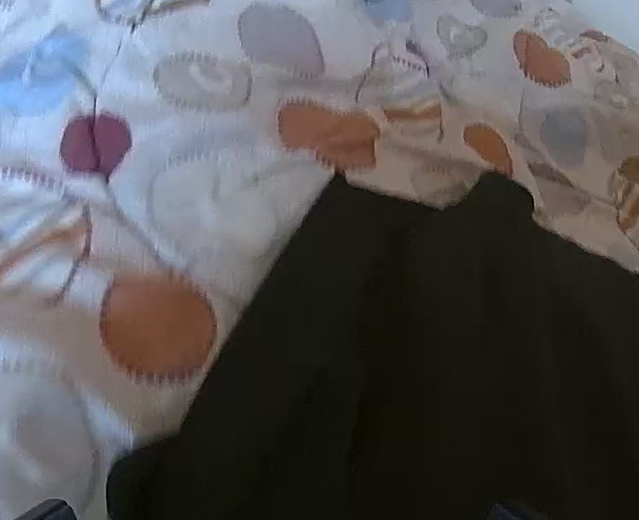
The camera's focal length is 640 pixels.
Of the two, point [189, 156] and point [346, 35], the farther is point [346, 35].
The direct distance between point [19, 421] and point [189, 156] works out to 14.7 centimetres.
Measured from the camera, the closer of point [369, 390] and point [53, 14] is point [369, 390].
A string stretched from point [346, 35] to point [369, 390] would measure 25.8 centimetres.
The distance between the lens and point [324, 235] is 27.8 centimetres.
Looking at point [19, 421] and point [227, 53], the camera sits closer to point [19, 421].
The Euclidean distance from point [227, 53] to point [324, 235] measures 12.4 centimetres.
